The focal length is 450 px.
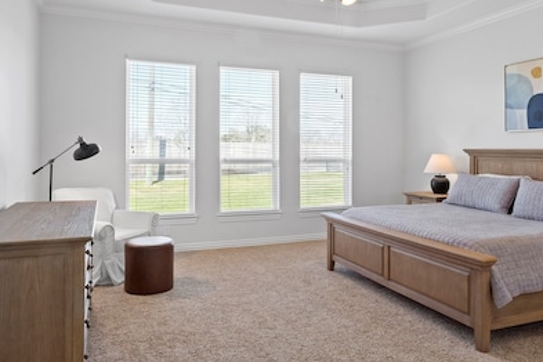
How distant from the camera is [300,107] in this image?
241 inches

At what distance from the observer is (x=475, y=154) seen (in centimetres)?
540

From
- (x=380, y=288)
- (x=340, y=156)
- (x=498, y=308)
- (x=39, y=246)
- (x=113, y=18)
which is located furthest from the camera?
(x=340, y=156)

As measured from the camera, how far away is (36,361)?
6.89 feet

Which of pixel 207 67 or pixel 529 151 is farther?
pixel 207 67

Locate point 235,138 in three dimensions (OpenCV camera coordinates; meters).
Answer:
(-0.46, -0.55, 5.81)

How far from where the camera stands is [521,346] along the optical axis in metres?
2.96

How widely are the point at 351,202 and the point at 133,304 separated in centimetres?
368

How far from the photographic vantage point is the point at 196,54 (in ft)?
18.2

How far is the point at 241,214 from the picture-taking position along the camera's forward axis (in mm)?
5845

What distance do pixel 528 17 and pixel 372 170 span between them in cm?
279

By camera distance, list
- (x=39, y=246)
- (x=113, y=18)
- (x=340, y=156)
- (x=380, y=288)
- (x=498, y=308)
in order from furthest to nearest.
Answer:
(x=340, y=156), (x=113, y=18), (x=380, y=288), (x=498, y=308), (x=39, y=246)

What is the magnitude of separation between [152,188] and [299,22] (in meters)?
2.70

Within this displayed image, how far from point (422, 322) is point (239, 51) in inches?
154

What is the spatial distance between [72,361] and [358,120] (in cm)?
514

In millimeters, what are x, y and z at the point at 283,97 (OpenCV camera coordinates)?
(170, -1129, 5997)

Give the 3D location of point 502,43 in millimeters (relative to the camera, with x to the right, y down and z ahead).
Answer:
(2659, -1587, 5078)

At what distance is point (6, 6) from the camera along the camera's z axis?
10.4 feet

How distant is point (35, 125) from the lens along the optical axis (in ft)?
15.3

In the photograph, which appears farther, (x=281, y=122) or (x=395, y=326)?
(x=281, y=122)

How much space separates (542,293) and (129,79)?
4.58 m

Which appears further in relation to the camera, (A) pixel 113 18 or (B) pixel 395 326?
(A) pixel 113 18

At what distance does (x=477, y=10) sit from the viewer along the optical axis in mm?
4985
